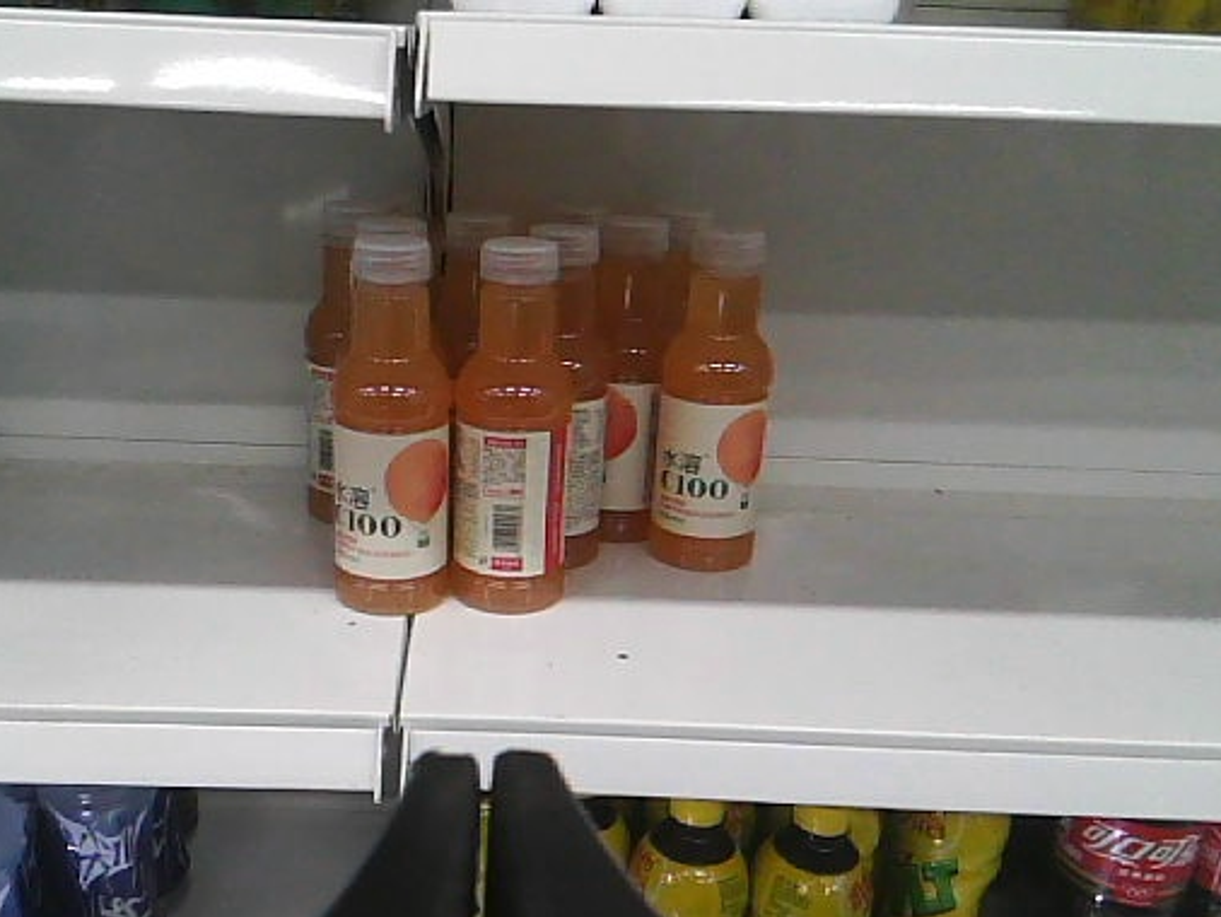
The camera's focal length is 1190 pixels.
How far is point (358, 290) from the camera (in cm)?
59.6
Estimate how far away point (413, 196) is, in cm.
79.2
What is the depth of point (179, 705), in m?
0.554
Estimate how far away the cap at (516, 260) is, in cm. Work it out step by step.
True span ~ 3.7 cm
Edges: (481, 260), (556, 260)
Span in pixels = 556 - 481 = 75 px
Distance from the camera = focal length * true span / span in pixels = 1190 * 3.7 / 75 = 58.7 cm
